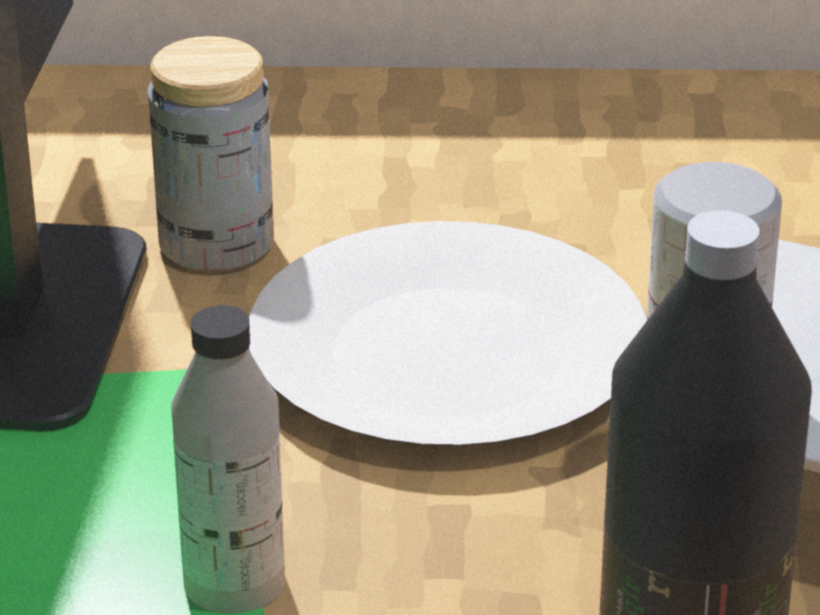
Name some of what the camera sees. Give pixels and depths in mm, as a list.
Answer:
- plate [444,331]: 1517 mm

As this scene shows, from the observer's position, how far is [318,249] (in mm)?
1564

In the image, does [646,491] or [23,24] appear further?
[23,24]

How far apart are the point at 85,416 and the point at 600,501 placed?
1.022ft

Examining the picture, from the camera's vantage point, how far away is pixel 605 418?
1447 millimetres

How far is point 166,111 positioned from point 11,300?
0.153 metres

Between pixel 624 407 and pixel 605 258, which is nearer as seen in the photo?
pixel 624 407

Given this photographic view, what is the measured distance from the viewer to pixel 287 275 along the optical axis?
1.540 metres

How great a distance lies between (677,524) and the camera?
3.496 ft

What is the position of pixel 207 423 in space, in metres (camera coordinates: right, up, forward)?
(-0.103, -0.058, 1.234)

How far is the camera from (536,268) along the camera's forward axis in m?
1.560

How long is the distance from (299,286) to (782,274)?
0.309 metres

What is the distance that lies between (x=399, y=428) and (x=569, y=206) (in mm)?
299

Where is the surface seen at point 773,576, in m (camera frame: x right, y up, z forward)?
(0.163, -0.121, 1.093)

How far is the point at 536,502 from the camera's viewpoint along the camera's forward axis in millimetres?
1380

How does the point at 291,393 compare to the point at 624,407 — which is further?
the point at 291,393

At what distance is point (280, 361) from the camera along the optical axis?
4.815 ft

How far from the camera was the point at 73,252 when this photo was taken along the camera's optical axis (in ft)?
5.194
